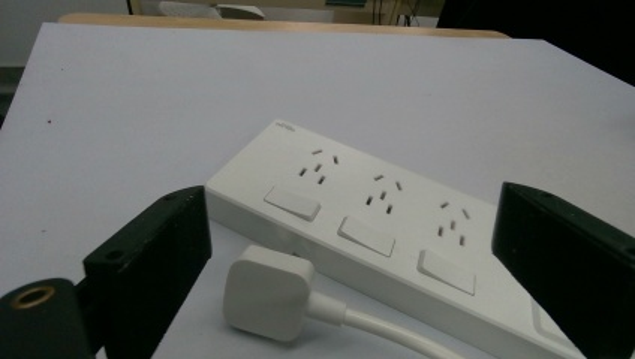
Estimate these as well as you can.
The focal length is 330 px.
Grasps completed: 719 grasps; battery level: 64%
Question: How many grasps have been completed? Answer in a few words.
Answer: 719 grasps

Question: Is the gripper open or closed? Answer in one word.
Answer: Open

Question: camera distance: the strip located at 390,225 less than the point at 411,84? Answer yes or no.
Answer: yes

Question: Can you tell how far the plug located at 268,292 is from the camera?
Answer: approx. 13.8 cm

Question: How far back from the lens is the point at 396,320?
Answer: approx. 16.5 cm

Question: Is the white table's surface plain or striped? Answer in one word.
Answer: Plain

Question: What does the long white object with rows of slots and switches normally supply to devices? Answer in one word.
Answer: Electricity

